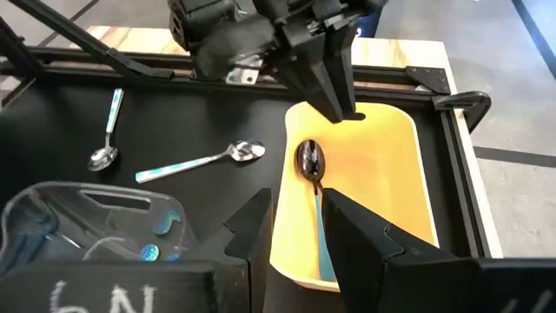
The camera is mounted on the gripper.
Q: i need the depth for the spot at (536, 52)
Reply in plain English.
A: It's 178.4 cm away.
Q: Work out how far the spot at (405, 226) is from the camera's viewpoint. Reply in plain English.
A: Roughly 28.2 cm from the viewpoint.
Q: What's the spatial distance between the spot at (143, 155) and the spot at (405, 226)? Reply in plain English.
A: Around 35.3 cm, point to point.
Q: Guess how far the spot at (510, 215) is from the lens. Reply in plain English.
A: Estimated at 116.1 cm.
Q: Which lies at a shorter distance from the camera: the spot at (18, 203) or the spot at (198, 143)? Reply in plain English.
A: Should be the spot at (18, 203).
